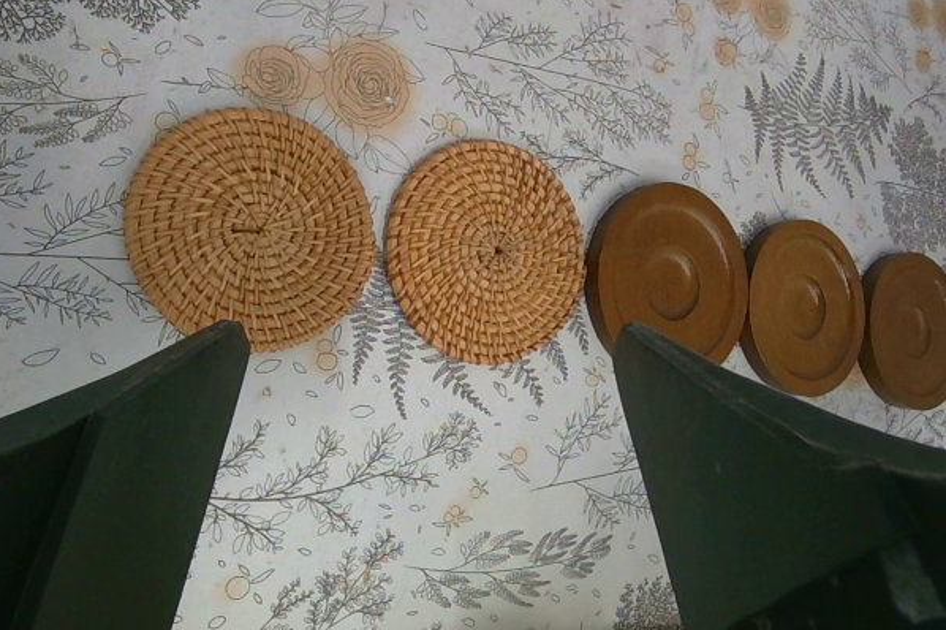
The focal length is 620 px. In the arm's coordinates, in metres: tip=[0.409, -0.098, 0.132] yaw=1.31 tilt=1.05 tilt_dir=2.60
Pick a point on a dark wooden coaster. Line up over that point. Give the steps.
Dark wooden coaster: at (902, 360)
Going straight down, the gripper lands at: (310, 332)
Error right in the picture ≈ 0.402 m
Error up in the picture ≈ -0.021 m
Picture right, in the arm's axes = (cos(yaw), sin(yaw)) = (cos(1.31), sin(1.31)) = (0.258, 0.966)
Picture up, in the arm's axes = (-sin(yaw), cos(yaw)) = (-0.966, 0.258)
Move = error right × picture right + error up × picture up = 0.402 × (0.258, 0.966) + (-0.021) × (-0.966, 0.258) = (0.124, 0.383) m
Goal = tip + move = (0.409, -0.098) + (0.124, 0.383) = (0.533, 0.285) m
Distance to move = √(0.124² + 0.383²) = 0.403 m
Lined up before the move (within 0.02 m)? 0.403 ≥ 0.02, so no
